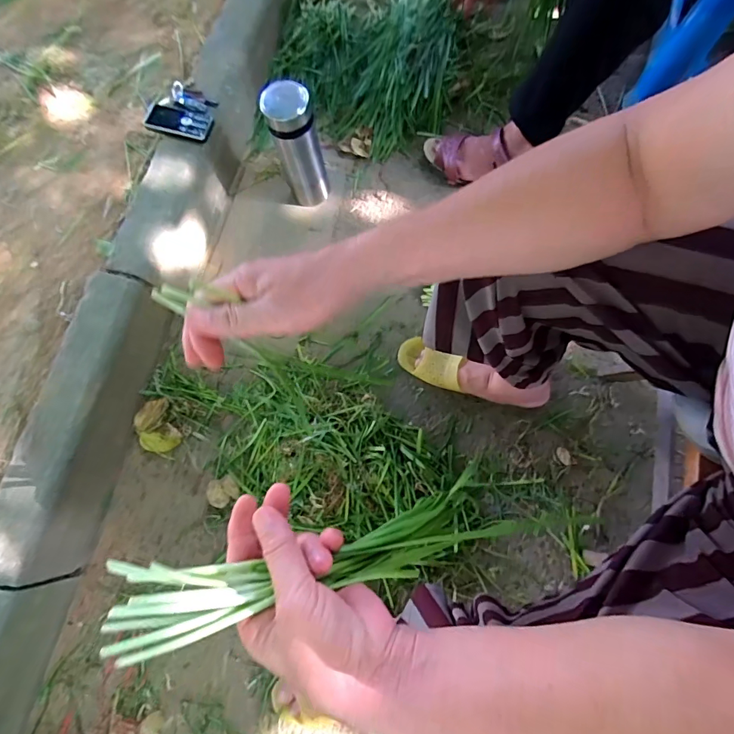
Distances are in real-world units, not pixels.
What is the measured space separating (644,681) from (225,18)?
4.051 feet

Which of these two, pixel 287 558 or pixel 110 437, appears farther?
pixel 110 437

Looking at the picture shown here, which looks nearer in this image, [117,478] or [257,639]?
[257,639]

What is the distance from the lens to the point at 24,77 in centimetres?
98.0

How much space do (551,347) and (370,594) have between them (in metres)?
0.340

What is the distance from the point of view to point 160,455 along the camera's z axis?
78.1cm

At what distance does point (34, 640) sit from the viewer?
0.670m

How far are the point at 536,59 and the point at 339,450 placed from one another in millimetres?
994

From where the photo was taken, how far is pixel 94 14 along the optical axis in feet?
3.600

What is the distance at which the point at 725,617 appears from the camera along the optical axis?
29.0 cm

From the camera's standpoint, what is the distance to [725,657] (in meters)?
0.230

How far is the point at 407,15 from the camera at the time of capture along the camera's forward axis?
96.7cm

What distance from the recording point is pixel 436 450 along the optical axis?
757mm

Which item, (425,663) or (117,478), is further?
(117,478)

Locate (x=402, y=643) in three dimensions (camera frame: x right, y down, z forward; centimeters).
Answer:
(2.1, 16.1, 24.9)

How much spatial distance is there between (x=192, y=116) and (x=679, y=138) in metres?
0.850

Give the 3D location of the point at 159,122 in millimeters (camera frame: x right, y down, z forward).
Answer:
(-404, -475, 830)

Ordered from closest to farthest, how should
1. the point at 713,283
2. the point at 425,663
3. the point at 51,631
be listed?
1. the point at 425,663
2. the point at 713,283
3. the point at 51,631

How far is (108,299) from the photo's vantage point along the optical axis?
2.344ft

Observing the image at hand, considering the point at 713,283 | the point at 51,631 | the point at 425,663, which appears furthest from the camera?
the point at 51,631

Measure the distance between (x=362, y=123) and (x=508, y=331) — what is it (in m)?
0.738

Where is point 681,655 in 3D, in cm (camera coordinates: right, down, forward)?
(17.2, 15.8, 23.4)

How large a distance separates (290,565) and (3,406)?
0.748 metres
